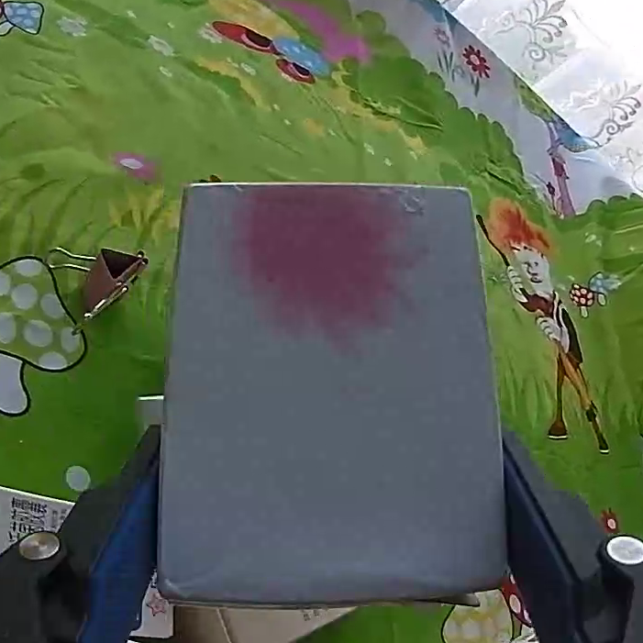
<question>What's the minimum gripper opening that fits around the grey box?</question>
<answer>6.5 centimeters</answer>
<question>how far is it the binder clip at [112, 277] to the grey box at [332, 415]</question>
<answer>13.9 centimeters</answer>
